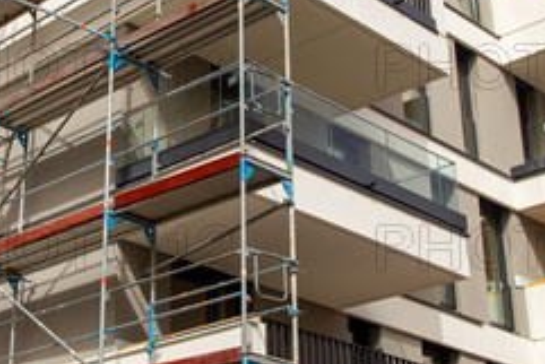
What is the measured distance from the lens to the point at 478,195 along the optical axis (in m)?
18.6

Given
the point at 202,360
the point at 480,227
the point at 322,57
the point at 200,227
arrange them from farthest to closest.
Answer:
the point at 480,227 > the point at 322,57 > the point at 200,227 > the point at 202,360

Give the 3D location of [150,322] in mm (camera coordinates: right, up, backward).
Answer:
(-1235, -1417, -11942)

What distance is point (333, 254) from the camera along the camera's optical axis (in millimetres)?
13808

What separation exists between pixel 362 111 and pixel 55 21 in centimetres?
464

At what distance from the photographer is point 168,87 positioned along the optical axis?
1384 cm

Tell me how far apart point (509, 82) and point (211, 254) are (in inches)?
352

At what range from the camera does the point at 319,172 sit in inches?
515

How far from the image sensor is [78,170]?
44.1 feet

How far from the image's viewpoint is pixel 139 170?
12.6 metres

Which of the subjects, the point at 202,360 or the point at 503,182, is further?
the point at 503,182

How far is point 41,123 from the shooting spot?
45.4 feet

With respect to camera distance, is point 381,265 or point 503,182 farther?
point 503,182

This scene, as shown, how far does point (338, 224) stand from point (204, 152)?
6.21ft

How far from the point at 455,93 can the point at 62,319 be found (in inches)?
330

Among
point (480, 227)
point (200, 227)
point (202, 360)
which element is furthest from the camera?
point (480, 227)

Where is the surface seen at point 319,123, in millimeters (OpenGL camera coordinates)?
(534, 672, -13550)

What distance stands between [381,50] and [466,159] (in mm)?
4036

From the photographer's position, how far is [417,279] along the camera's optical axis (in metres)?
14.7

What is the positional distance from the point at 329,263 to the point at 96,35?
3.81m

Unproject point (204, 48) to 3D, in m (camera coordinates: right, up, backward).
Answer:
(-0.77, 1.53, -13.46)

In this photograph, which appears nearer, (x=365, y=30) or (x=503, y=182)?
(x=365, y=30)

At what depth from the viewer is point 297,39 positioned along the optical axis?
14742 mm
